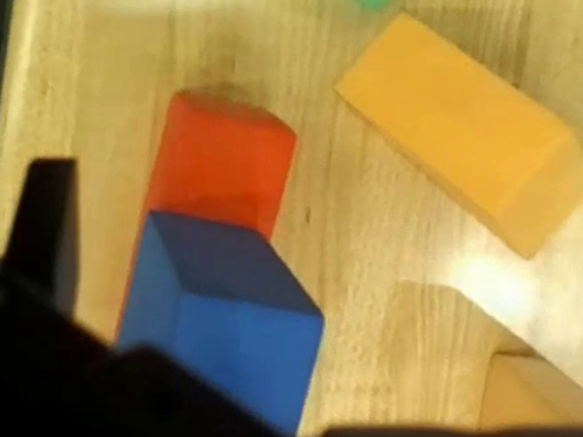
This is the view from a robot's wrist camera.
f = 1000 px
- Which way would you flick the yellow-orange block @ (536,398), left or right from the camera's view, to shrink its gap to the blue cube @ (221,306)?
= left
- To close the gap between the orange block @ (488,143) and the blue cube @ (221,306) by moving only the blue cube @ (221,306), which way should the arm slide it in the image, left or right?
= right
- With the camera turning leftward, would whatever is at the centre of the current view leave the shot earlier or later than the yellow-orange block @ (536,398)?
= later
